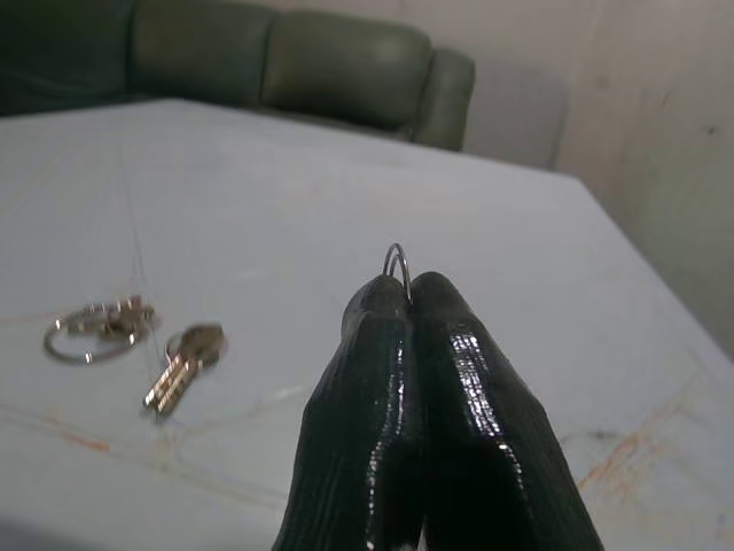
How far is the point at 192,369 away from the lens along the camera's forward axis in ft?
0.68

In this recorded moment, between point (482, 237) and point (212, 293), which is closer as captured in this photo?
point (212, 293)

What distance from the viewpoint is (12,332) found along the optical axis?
21.4 centimetres

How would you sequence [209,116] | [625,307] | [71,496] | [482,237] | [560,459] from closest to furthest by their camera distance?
[560,459] → [71,496] → [625,307] → [482,237] → [209,116]

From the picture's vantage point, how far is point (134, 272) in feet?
0.91

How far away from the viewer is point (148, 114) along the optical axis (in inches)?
27.48

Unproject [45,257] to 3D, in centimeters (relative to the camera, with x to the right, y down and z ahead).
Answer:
(-19.4, -0.8, 27.7)

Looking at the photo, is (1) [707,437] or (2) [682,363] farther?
(2) [682,363]

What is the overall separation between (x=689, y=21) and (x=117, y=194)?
1055 mm

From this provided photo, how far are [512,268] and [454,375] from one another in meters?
0.33

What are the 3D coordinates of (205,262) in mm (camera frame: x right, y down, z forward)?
(-106, -5, 304)

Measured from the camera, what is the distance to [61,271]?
0.27 metres

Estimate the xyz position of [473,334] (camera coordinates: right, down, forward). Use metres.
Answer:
(0.016, 0.010, 0.070)

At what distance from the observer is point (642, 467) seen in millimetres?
199

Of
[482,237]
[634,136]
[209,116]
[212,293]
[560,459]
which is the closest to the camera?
[560,459]

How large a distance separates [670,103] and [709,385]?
2.720 ft

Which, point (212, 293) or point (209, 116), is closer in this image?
point (212, 293)

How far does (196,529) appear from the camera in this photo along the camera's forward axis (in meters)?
0.15

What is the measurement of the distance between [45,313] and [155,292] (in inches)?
2.08

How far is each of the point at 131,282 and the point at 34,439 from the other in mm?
113

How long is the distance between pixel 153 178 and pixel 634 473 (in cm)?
43.7

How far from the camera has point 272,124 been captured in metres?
0.76

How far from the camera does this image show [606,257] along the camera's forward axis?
0.44 metres
